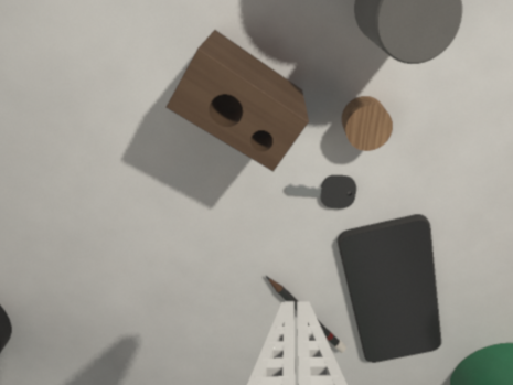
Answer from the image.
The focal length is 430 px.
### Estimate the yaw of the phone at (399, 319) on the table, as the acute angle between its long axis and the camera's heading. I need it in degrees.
21

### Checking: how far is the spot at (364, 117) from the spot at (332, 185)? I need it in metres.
0.06

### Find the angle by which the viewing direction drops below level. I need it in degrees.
62

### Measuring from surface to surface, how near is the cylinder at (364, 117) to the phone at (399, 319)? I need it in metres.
0.07

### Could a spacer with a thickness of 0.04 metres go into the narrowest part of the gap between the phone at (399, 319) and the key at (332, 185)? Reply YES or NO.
NO.

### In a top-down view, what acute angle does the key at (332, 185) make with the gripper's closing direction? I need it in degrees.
6

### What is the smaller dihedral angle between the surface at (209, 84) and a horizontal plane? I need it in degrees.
0

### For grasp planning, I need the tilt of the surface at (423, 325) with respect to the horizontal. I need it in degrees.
0

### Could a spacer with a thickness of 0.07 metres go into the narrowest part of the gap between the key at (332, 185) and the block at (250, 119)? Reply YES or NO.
NO.

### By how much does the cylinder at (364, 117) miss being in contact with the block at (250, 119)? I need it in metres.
0.03

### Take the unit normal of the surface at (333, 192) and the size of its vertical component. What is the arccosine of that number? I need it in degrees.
0

